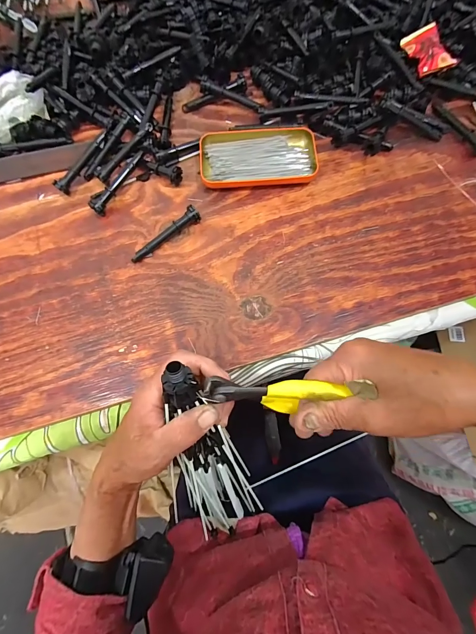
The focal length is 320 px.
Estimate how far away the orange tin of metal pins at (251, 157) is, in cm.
40.2
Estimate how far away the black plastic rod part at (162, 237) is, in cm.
37.8
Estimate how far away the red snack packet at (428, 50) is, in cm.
42.9
